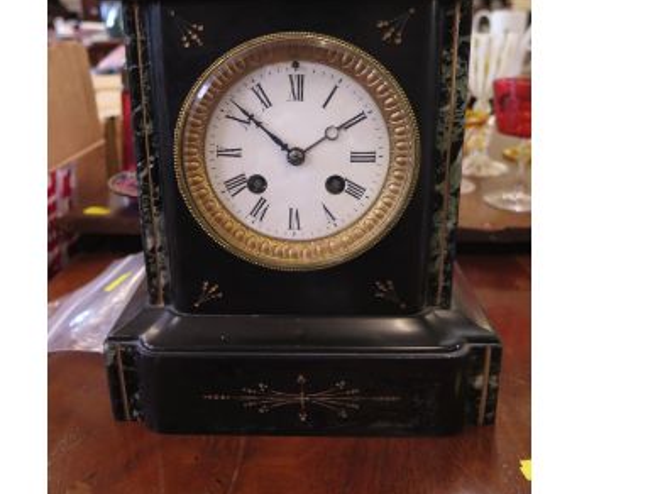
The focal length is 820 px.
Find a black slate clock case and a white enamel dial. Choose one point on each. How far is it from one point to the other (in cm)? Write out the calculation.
Black slate clock case: at (322, 315), depth ≈ 48.1 cm
White enamel dial: at (297, 149), depth ≈ 46.5 cm
Difference in the image plane ≈ 9.8 cm
Depth difference = 48.1 - 46.5 = 1.6 cm
Total distance = √(difference in the image plane² + depth difference²) = √(9.8² + 1.6²) = 9.9 cm
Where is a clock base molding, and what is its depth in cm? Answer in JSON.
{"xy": [305, 373], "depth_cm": 46.6}
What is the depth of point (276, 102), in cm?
46.1
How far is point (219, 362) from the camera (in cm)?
46.8
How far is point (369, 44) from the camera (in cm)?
44.7
